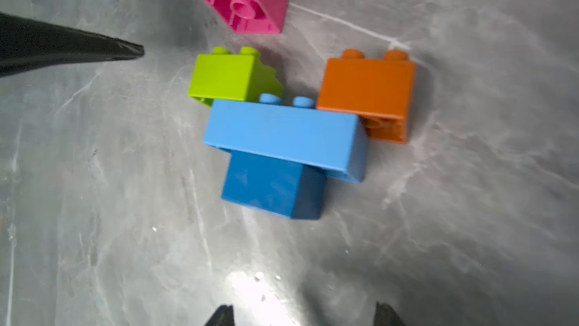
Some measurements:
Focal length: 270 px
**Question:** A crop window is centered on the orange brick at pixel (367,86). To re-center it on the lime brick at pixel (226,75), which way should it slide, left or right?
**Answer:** Left.

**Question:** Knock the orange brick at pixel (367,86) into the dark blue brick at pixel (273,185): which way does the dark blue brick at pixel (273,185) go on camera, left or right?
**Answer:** Left.

